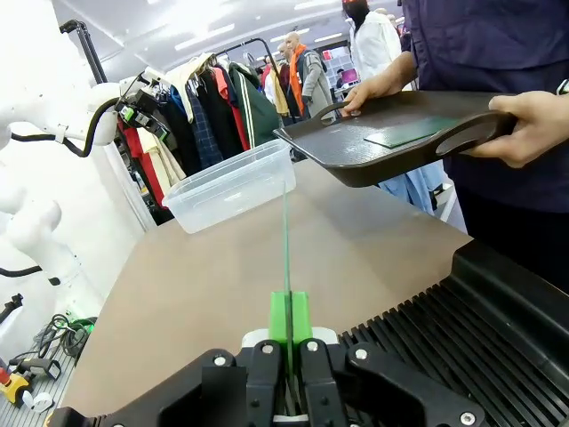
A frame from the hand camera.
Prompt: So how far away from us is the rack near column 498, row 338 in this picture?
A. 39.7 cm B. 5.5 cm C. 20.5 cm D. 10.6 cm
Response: C.

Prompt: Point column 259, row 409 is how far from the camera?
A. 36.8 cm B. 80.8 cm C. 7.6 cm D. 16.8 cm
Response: C.

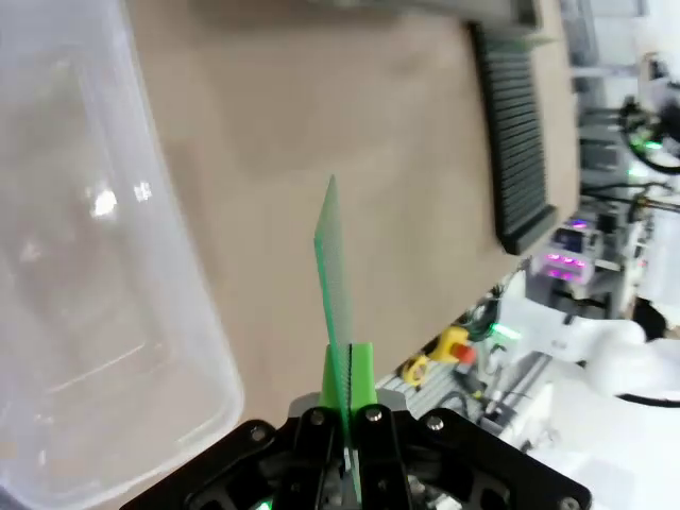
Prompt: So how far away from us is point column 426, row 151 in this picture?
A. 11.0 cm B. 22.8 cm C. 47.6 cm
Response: C.

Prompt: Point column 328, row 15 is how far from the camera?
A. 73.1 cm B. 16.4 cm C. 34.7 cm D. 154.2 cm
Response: C.

